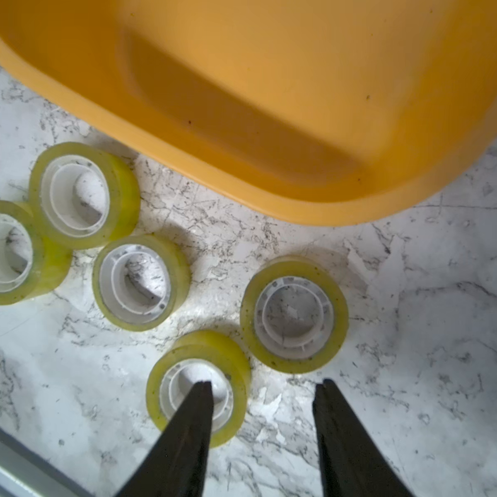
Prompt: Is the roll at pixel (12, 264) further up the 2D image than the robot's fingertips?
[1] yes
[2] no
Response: [1] yes

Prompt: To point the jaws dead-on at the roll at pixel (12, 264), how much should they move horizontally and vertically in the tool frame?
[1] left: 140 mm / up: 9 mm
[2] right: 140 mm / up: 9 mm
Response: [1] left: 140 mm / up: 9 mm

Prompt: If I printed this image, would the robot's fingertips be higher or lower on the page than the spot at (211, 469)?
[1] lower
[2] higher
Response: [2] higher

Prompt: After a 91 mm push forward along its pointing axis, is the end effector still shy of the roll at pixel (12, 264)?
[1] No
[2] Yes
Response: [1] No

